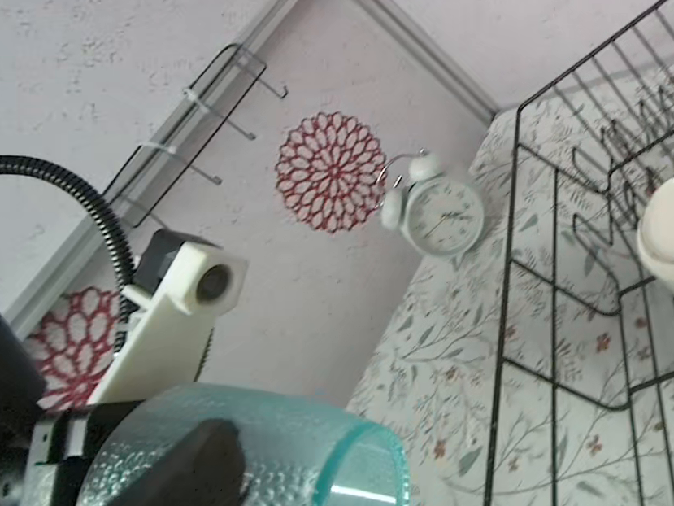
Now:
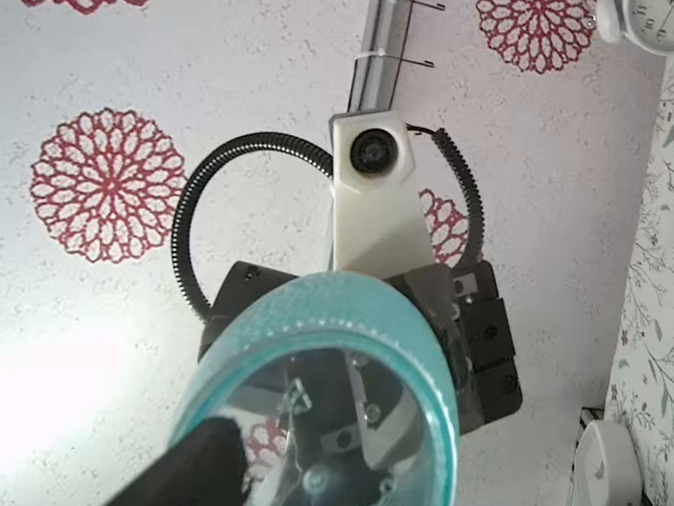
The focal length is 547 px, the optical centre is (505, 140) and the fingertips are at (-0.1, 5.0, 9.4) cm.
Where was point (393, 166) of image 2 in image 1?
[221, 299]
